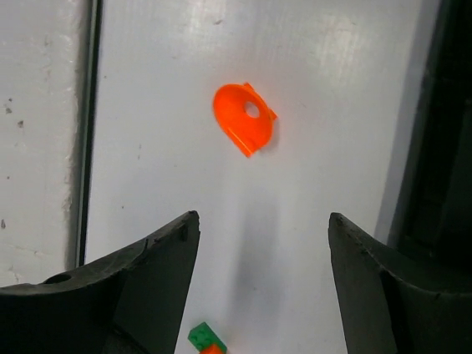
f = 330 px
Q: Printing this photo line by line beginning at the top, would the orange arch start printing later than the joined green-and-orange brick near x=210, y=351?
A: no
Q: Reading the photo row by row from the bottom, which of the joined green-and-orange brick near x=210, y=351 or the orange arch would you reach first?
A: the joined green-and-orange brick
